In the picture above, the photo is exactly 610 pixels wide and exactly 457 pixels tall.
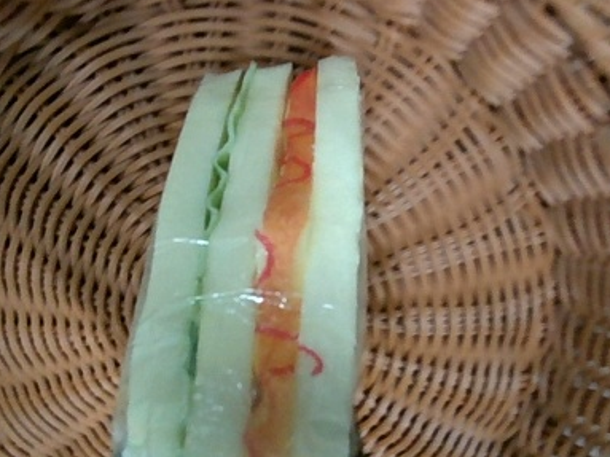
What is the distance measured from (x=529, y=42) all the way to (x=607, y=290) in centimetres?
8.3

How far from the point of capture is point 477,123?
194 mm

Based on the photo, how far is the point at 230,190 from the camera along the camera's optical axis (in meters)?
0.145

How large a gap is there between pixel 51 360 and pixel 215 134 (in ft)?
0.399

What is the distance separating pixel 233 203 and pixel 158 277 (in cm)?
2.3

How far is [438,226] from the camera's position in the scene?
20.9 centimetres

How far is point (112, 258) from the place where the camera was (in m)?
0.223

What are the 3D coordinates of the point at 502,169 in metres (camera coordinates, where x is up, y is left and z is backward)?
(0.019, -0.065, -0.199)

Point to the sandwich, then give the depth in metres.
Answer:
(249, 322), 0.129 metres

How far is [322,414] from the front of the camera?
4.85 inches

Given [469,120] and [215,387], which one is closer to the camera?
[215,387]

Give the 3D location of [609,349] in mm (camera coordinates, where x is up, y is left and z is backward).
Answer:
(-39, -97, -196)

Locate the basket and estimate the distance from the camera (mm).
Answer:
(532,163), 193 mm

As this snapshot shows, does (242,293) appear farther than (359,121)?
No

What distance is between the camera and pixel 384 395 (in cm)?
22.9

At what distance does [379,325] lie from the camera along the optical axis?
0.222 meters

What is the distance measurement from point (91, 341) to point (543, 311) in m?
0.161

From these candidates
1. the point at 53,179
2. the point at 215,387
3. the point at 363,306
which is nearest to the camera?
the point at 215,387

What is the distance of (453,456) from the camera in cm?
22.8
